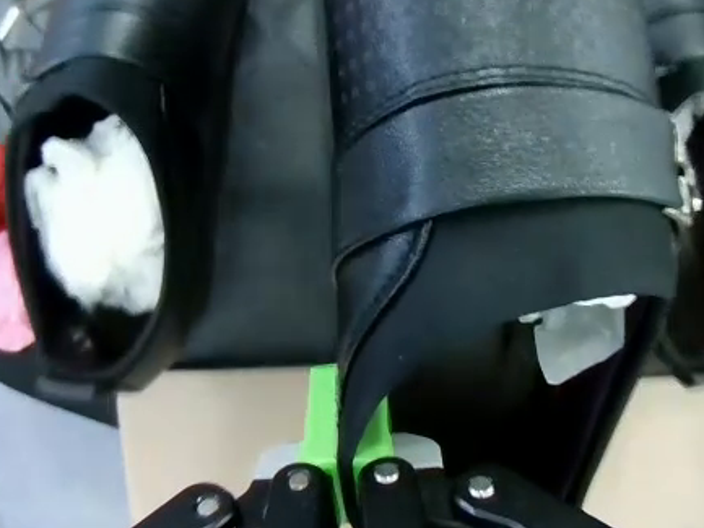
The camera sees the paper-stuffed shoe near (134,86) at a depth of 0.176 metres.
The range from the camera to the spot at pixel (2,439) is 1.284 metres.
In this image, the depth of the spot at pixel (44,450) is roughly 1.277 metres.
